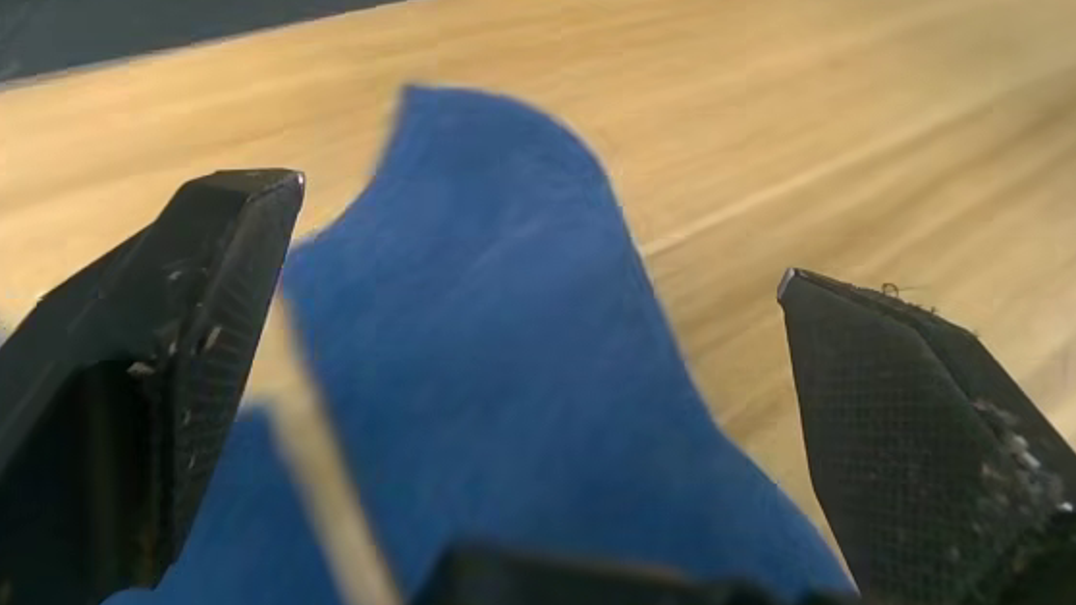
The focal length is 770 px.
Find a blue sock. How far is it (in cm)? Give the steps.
Location: (513, 403)
Opposite edges: (363, 498), (664, 318)
Size in the image = sqrt((664 - 363)^2 + (498 - 318)^2) = 351 px
Physical size ≈ 7.3 cm
Depth = focal length * physical size / size in the image = 770 * 7.3 / 351 = 16.0 cm
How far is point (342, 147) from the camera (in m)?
0.193
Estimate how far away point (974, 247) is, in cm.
20.4
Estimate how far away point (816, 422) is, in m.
0.094
